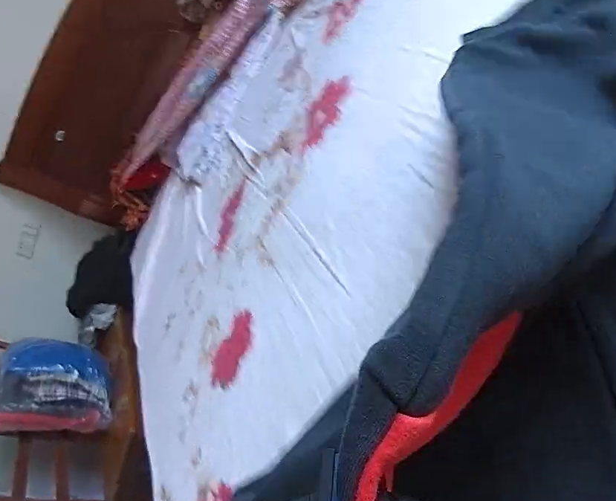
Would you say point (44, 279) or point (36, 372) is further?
point (44, 279)

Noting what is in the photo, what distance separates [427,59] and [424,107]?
0.06 m

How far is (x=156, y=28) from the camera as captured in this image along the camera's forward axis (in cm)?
157.5

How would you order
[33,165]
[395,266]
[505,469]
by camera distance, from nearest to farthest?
1. [505,469]
2. [395,266]
3. [33,165]

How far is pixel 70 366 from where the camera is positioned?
1234 millimetres

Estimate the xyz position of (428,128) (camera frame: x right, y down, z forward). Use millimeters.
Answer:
(92, -100, 350)

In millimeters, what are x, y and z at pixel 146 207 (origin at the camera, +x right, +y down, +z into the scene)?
(-496, -147, 1357)

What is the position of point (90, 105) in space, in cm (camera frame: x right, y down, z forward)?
(-84.6, -60.4, 160.3)

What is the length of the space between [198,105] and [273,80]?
43.9 cm

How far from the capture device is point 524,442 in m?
0.18

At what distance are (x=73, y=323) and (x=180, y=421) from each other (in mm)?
1631

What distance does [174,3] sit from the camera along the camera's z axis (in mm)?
1559

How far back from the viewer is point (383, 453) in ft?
0.31

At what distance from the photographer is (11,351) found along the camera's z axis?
1160mm

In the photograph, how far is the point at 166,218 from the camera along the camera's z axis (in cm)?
109.7

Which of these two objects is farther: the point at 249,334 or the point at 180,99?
the point at 180,99

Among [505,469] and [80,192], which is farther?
[80,192]

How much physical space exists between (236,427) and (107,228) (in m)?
1.61

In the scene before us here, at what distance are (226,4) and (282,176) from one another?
1.03 meters

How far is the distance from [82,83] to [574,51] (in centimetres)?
179.0

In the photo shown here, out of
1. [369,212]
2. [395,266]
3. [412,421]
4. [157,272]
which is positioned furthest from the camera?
[157,272]

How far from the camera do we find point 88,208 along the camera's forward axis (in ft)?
5.64

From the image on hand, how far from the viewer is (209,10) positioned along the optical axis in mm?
1338
